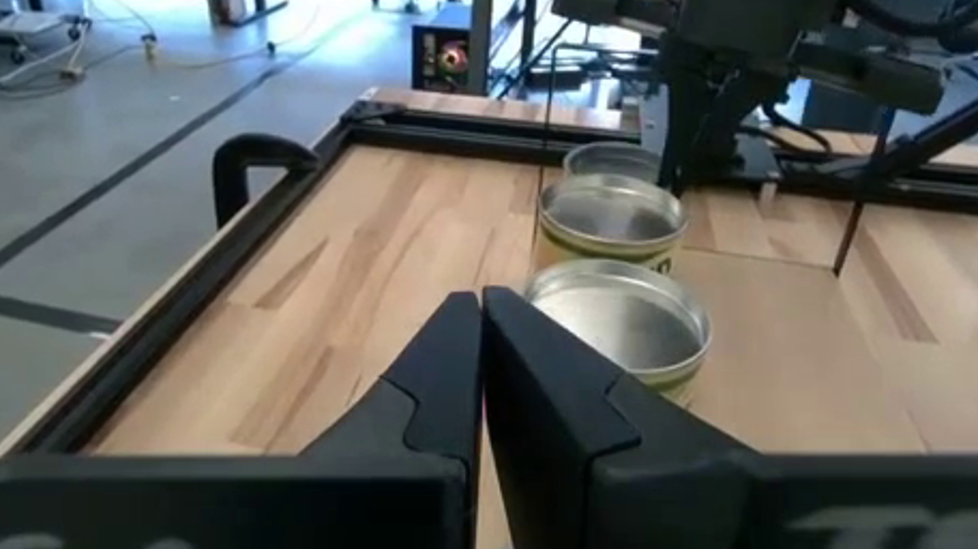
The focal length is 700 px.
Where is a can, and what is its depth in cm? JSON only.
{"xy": [612, 215], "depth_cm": 31.8}
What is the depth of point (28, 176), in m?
2.58
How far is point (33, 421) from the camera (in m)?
0.37
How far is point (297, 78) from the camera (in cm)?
363.8
